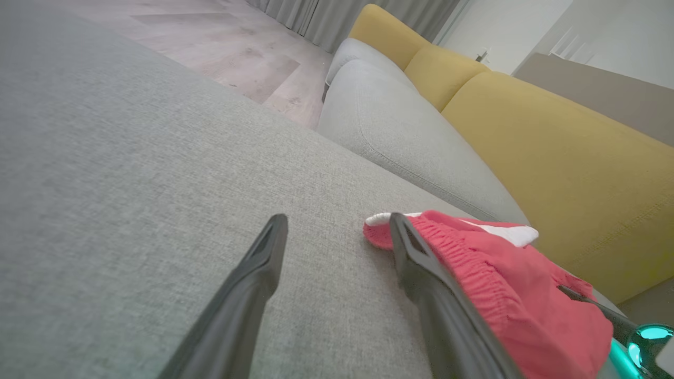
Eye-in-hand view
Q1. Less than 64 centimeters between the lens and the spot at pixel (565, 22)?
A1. No

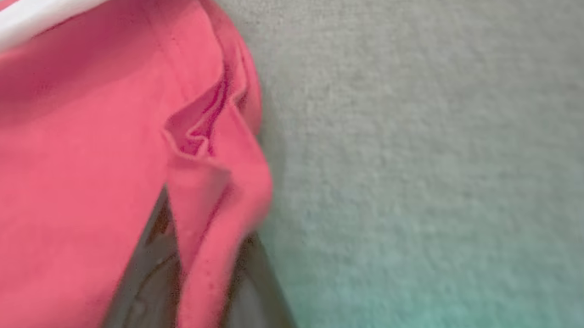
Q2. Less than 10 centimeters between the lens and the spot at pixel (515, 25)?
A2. No

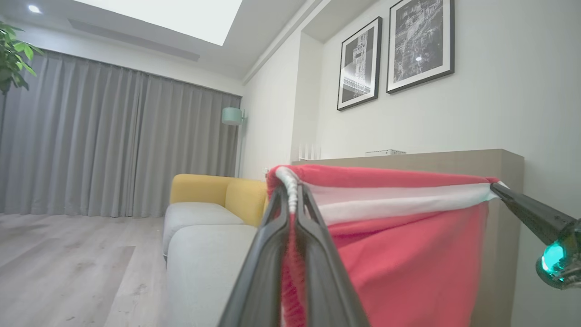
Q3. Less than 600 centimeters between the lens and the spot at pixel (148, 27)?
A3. Yes

